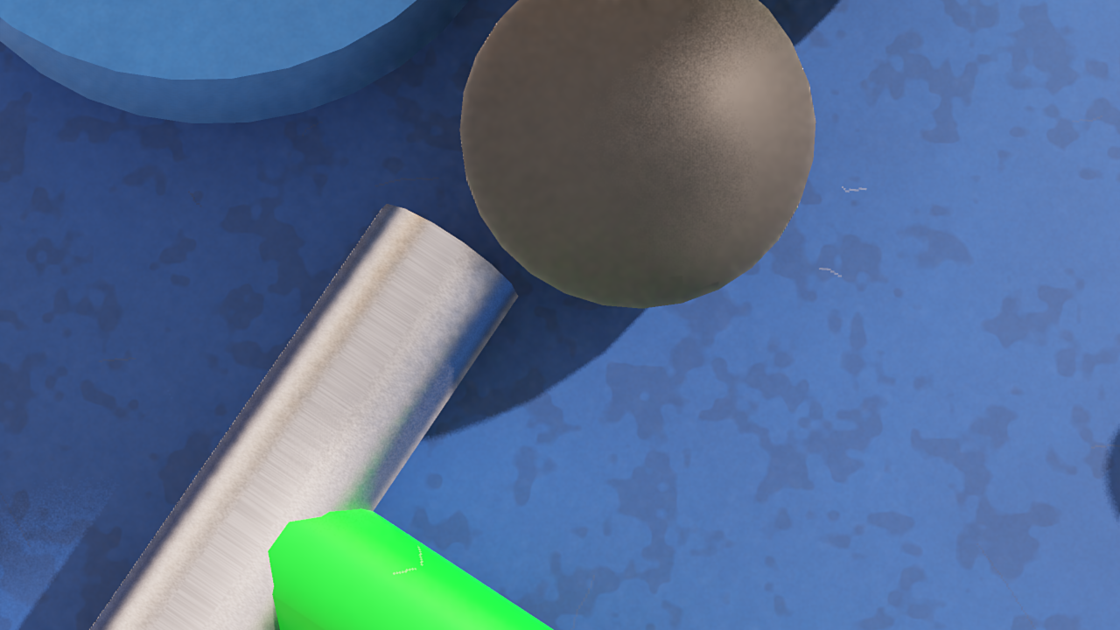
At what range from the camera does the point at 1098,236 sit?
0.428 m

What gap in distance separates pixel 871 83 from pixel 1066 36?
0.035m

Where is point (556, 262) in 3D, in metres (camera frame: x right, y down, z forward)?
(-0.001, -0.008, 0.389)

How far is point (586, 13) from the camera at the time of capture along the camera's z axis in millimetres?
380

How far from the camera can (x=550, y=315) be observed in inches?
16.71

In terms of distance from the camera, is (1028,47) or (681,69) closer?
(681,69)

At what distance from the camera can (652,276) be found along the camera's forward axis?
0.386 m

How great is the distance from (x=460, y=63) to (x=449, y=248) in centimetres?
4.8

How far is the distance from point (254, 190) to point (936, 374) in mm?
120

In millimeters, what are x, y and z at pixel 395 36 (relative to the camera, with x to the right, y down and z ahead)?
(-27, -46, 418)

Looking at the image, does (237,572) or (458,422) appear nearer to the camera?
(237,572)

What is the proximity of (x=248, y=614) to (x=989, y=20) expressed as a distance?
16.4 centimetres

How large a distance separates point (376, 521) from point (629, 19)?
8.9cm

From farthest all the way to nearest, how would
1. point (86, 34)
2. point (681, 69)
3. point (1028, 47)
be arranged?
point (1028, 47) > point (86, 34) > point (681, 69)

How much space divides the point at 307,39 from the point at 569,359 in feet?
0.226

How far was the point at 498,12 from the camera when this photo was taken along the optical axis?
0.436 meters

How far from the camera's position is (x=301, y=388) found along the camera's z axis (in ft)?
1.298

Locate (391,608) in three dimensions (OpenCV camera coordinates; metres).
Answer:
(-0.026, 0.045, 0.388)

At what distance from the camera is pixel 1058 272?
1.400 feet

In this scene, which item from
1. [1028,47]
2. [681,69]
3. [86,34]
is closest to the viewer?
[681,69]

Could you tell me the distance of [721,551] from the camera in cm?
41.6

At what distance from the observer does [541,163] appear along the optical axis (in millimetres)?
379

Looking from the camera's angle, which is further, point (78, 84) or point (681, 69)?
point (78, 84)
